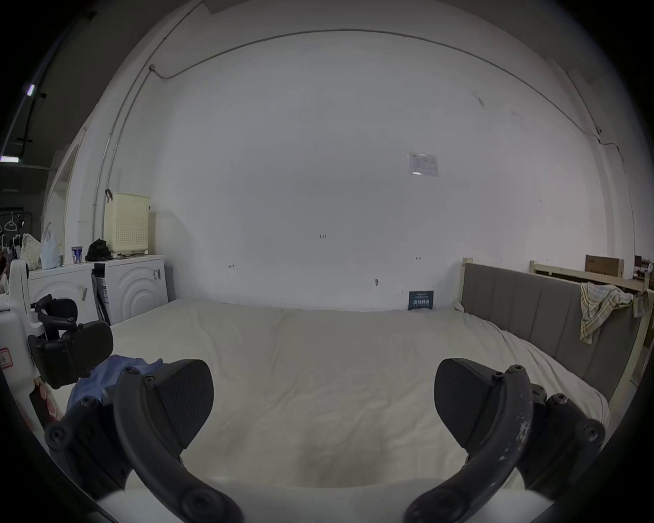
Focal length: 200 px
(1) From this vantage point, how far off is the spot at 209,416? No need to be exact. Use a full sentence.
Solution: From the lens, the spot at 209,416 is about 314 millimetres away.
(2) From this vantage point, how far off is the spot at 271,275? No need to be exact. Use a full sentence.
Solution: From the lens, the spot at 271,275 is about 1260 millimetres away.
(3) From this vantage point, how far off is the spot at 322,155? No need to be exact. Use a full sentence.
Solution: From the lens, the spot at 322,155 is about 1182 millimetres away.
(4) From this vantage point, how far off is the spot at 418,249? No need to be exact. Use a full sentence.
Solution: From the lens, the spot at 418,249 is about 1176 millimetres away.
